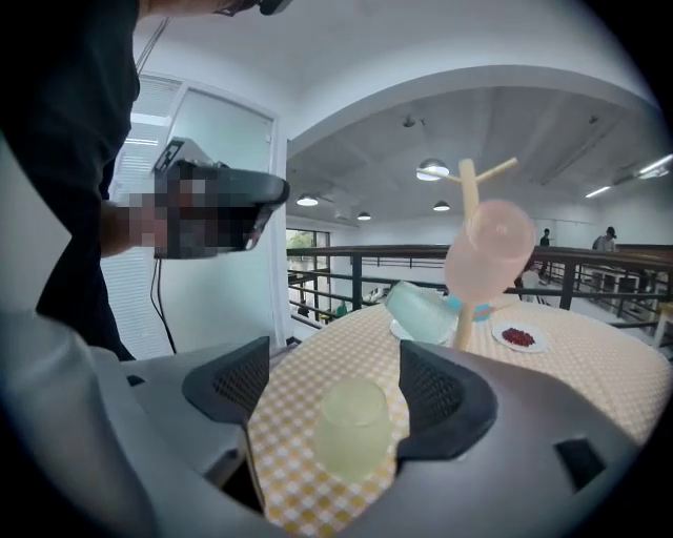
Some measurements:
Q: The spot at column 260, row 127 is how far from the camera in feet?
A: 3.8 feet.
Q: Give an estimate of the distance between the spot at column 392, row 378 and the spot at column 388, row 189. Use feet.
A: 21.2 feet.
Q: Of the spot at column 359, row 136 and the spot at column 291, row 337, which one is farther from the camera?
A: The spot at column 359, row 136.
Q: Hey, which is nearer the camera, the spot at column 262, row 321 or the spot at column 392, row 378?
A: The spot at column 392, row 378.
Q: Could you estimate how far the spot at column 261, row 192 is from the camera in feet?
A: 0.5 feet.
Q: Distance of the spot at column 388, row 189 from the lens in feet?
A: 18.3 feet.
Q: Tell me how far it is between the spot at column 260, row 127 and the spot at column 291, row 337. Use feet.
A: 7.1 feet.
